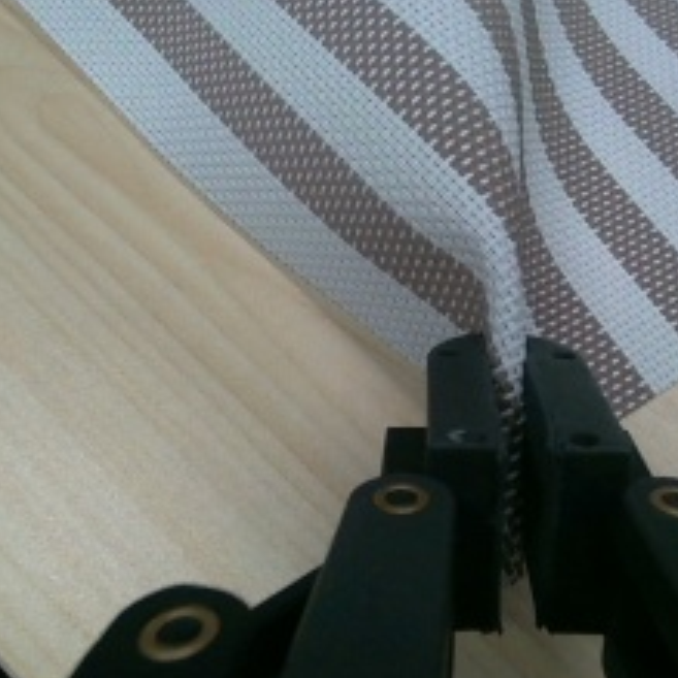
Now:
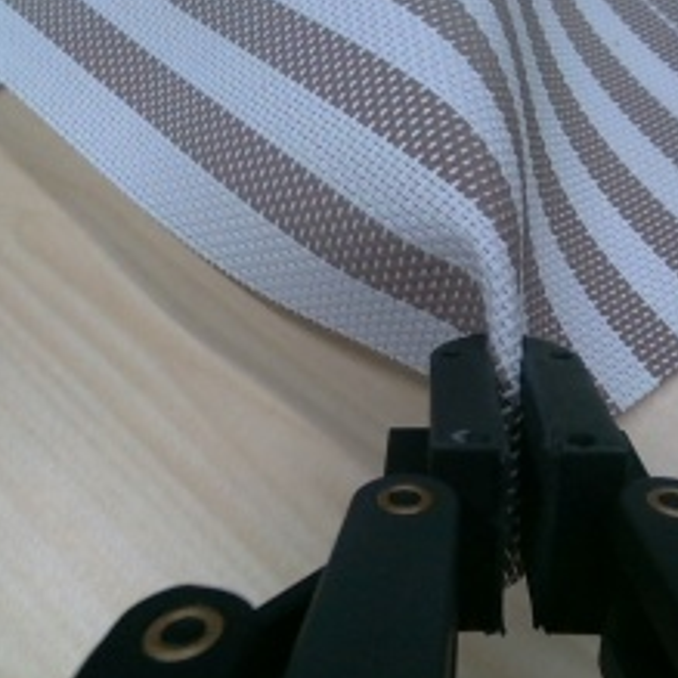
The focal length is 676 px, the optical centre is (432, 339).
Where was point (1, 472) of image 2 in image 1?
[28, 369]
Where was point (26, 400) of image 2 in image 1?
[53, 295]
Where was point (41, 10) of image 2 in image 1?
out of view
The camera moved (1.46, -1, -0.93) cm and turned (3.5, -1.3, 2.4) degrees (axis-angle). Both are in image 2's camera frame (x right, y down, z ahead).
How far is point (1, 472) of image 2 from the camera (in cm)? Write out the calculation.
Same point in image 1: (28, 369)
Lens distortion: small
Corrected for the turn = (28, 369) rotated by (-3.5, 1.3, -2.4) degrees = (49, 426)
Disparity in x = 49 - 1 = 48 px
Pixels from centre = 49 - 432 = -383 px
Depth = (focal length * move right - pixels from centre * move ahead) / disparity = (676 * 1.46 - (-383) * (-0.93)) / 48 = (986.96 - 356.19) / 48 = 630.77 / 48 = 13.1 cm
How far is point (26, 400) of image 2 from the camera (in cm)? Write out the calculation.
Same point in image 1: (53, 295)
Lens distortion: small
Corrected for the turn = (53, 295) rotated by (-3.5, 1.3, -2.4) degrees = (73, 352)
Disparity in y = 352 - 400 = -48 px
Pixels from centre = 352 - 339 = 13 px
Depth = (focal length * move down - pixels from centre * move ahead) / disparity = (676 * (-1) - 13 * (-0.93)) / (-48) = (-676 - (-12.09)) / (-48) = -663.91 / (-48) = 13.8 cm
